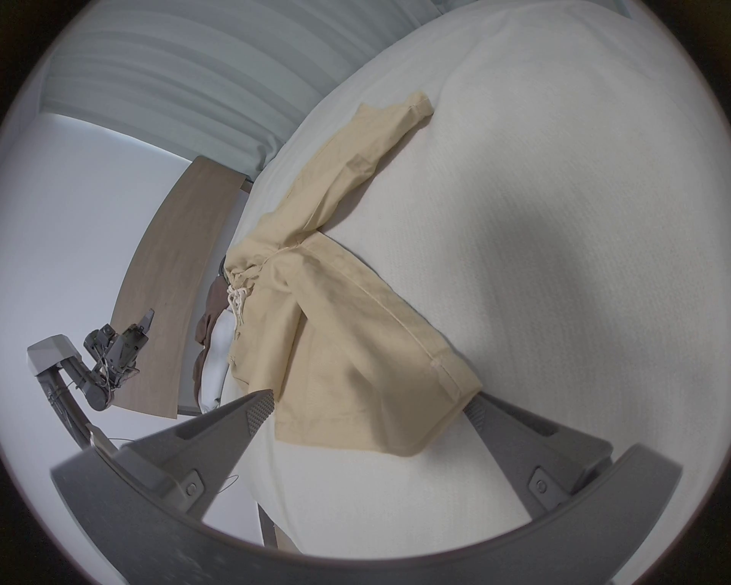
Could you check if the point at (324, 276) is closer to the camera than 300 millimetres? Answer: yes
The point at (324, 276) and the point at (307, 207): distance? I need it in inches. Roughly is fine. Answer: 4
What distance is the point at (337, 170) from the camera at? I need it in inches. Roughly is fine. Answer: 7
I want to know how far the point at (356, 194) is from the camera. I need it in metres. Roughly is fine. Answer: 0.19
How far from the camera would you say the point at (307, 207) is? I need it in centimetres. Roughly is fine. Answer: 19
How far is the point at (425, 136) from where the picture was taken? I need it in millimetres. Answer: 143
